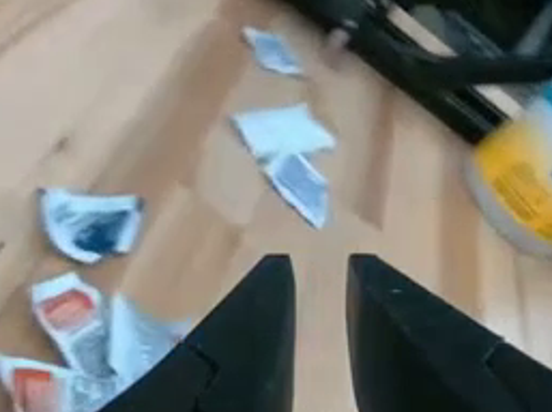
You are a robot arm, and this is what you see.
(1) I'm about to grab the packet at column 67, row 301. How wide is it?
Solution: Roughly 0.025 m.
(2) Give me the range from the camera to the packet at column 67, row 301.
Solution: Roughly 0.282 m.
